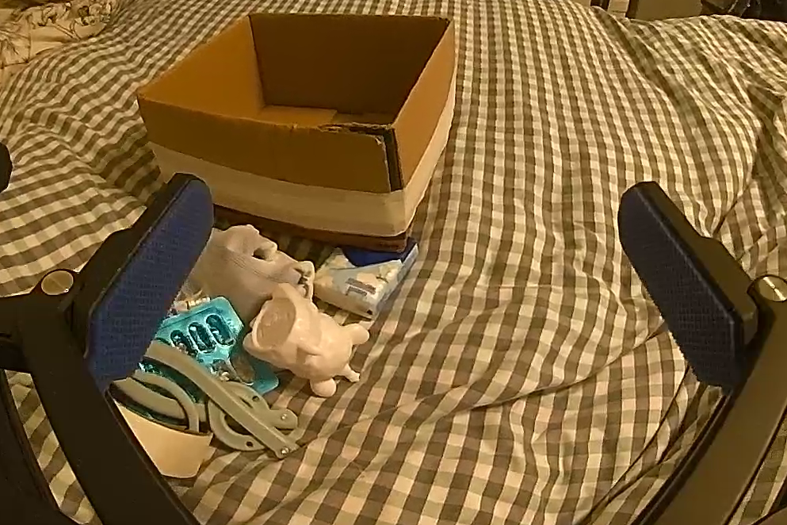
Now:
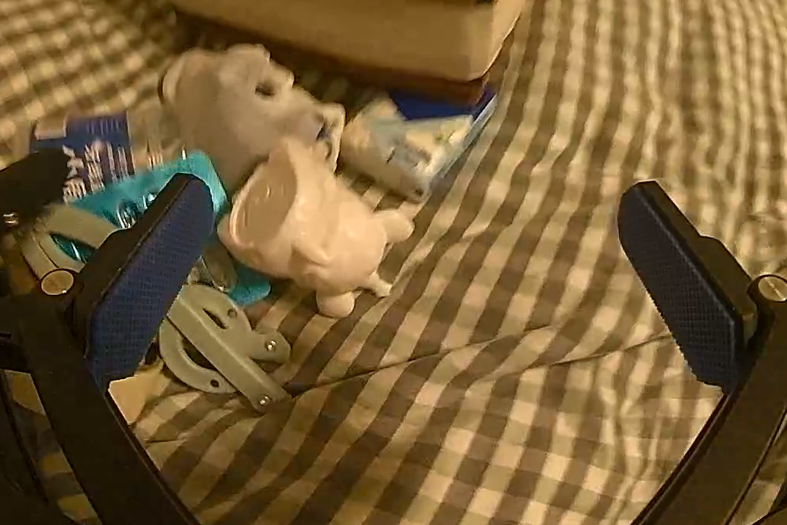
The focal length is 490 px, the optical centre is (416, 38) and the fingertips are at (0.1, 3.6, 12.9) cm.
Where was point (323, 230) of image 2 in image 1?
[314, 335]
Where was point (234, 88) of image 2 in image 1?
[238, 255]
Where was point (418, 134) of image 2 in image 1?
[364, 275]
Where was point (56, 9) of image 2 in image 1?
[81, 194]
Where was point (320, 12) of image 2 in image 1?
[286, 199]
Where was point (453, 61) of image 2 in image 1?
[381, 226]
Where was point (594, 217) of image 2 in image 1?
[492, 316]
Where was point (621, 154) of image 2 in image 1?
[513, 272]
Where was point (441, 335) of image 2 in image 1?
[396, 399]
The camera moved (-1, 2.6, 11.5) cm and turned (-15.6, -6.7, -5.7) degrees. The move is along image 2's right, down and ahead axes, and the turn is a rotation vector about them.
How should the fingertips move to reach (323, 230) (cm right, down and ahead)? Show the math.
Same point in image 1: (314, 335)
Lens distortion: too large to triangulate
Depth: about 15.2 cm
Right of the camera: about -3.1 cm
Down from the camera: about 6.4 cm
From the fingertips = (right, down, depth) - fingertips = (-3.1, 6.4, 15.2) - (0.1, 3.6, 12.9) = (-3.2, 2.8, 2.3) cm
Between the fingers? no
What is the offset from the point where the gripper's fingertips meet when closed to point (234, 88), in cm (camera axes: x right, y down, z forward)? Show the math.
Same point in image 1: (238, 255)
Lens distortion: too large to triangulate
Depth: about 20.7 cm
Right of the camera: about -8.1 cm
Down from the camera: about 2.2 cm
From the fingertips = (right, down, depth) - fingertips = (-8.1, 2.2, 20.7) - (0.1, 3.6, 12.9) = (-8.2, -1.4, 7.8) cm
Between the fingers? no
